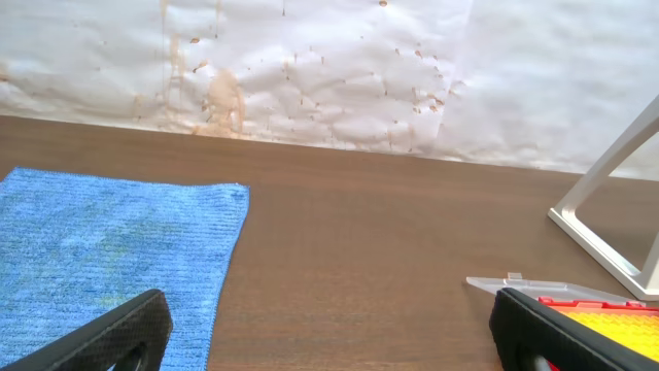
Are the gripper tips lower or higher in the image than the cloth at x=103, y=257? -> Lower.
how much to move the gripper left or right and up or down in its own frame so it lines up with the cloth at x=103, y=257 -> Left 223 millimeters, down 128 millimeters.
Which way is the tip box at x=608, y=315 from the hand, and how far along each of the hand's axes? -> Right 219 millimeters, down 136 millimeters, forward 134 millimeters.
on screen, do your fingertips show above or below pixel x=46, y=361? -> Above.
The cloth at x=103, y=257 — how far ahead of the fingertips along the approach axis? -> 170 millimeters.
